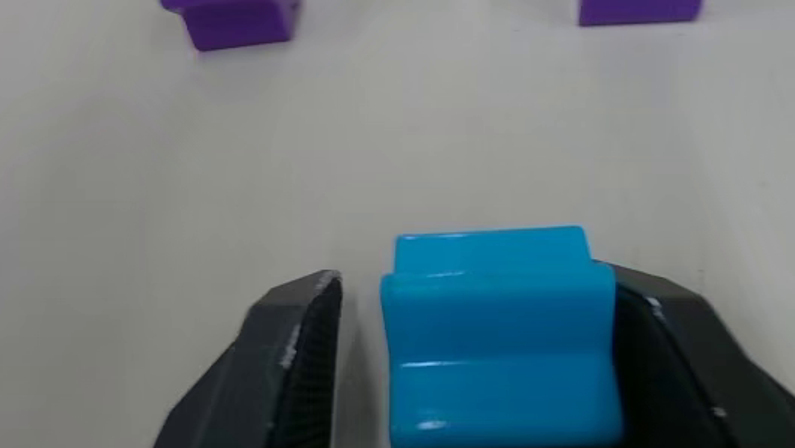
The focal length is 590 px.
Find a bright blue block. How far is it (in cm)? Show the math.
Pixel: (500, 337)
Edges: (389, 345), (613, 334)
Span in the image = √((613 − 389)² + (345 − 334)²) = 224 px
Physical span ≈ 3.2 cm
Distance = focal length × physical span ÷ span in the image = 590 × 3.2 ÷ 224 = 8.4 cm
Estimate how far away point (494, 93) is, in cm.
13.8
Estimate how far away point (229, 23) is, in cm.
16.2
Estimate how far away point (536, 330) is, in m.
0.08
